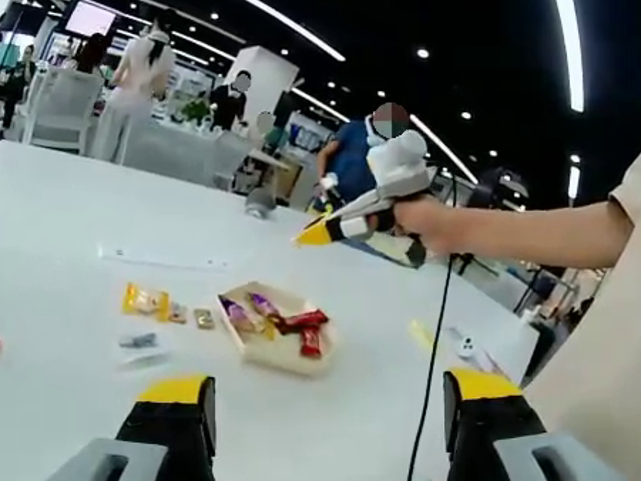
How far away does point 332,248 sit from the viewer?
1.122 metres

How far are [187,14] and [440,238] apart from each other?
623.0cm

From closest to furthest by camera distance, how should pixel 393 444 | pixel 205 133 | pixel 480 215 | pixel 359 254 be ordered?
pixel 480 215 → pixel 393 444 → pixel 359 254 → pixel 205 133

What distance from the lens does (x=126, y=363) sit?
0.917 ft

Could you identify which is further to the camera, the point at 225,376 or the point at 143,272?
the point at 143,272

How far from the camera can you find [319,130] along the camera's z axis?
212.74 inches

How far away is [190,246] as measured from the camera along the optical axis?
0.622 meters

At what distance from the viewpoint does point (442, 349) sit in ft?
2.297

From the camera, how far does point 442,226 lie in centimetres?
33.5

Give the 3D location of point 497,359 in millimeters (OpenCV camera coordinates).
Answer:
(559, 379, 783)

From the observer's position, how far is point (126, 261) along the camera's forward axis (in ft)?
1.486

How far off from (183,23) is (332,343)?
6.525 meters

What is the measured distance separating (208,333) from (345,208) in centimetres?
26.8

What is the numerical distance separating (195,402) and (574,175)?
193.21 inches

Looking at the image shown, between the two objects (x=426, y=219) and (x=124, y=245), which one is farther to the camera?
(x=124, y=245)

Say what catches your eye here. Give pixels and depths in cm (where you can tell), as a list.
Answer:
- black cable (433,353)
- container (278,340): 46.8 cm

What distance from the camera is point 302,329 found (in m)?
0.509

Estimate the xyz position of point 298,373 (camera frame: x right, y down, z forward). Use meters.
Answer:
(-0.033, 0.198, 0.419)
